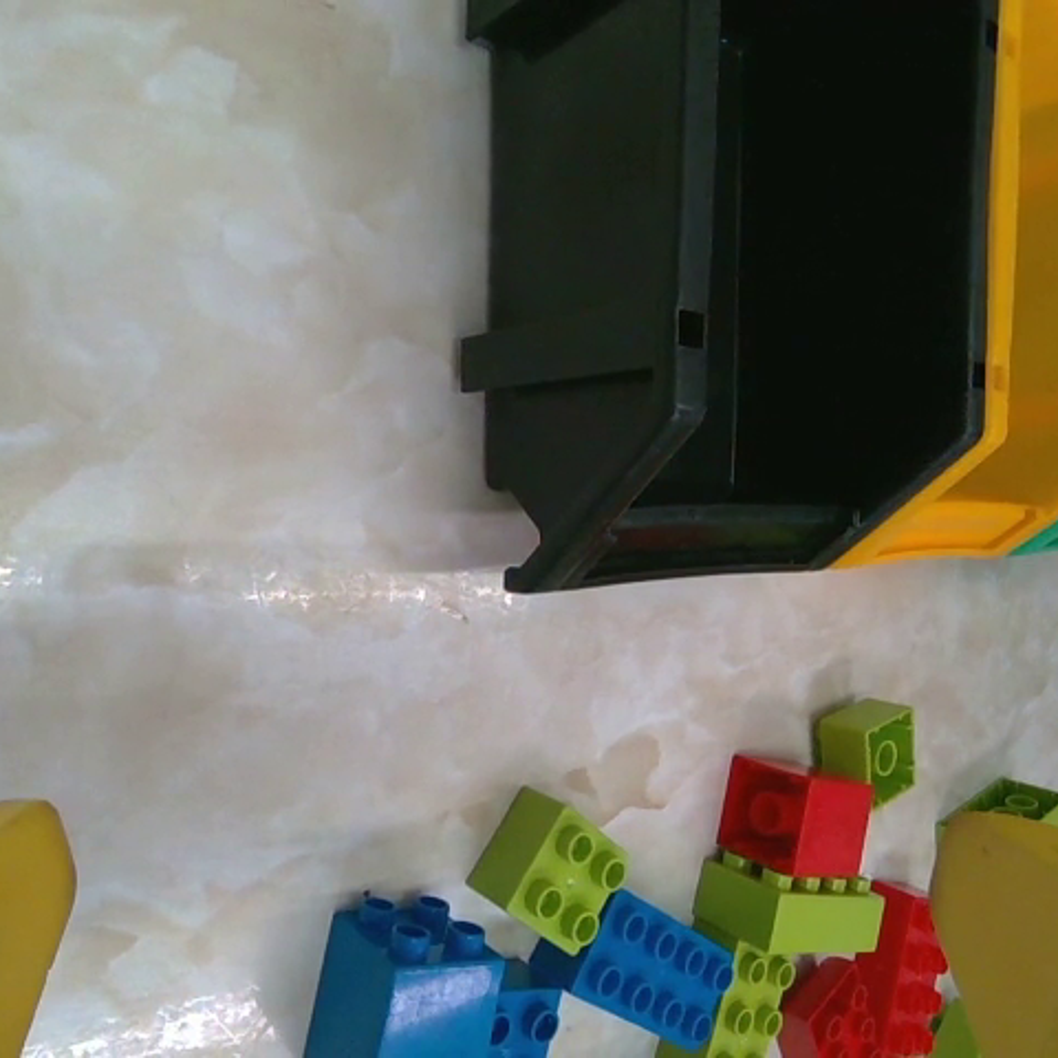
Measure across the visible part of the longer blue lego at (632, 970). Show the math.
True span ~ 3.1 cm
Endpoints: (612, 1011), (661, 913)
Span in the image = sqrt((661 - 612)**2 + (1011 - 913)**2) = 110 px
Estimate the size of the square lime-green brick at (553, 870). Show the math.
True span ~ 3.6 cm
Endpoints: (494, 836), (605, 901)
Span in the image = sqrt((605 - 494)**2 + (901 - 836)**2) = 129 px
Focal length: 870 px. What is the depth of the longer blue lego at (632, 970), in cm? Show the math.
Depth = focal length * true span / span in the image = 870 * 3.1 / 110 = 24.5 cm
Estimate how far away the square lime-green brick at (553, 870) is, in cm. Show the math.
Depth = focal length * true span / span in the image = 870 * 3.6 / 129 = 24.3 cm
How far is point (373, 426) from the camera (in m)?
0.21
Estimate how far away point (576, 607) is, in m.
0.26
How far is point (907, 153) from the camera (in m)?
0.24
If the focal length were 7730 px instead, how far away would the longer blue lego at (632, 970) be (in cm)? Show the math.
Depth = focal length * true span / span in the image = 7730 * 3.1 / 110 = 217.8 cm
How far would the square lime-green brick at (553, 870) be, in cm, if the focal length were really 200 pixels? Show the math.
Depth = focal length * true span / span in the image = 200 * 3.6 / 129 = 5.6 cm
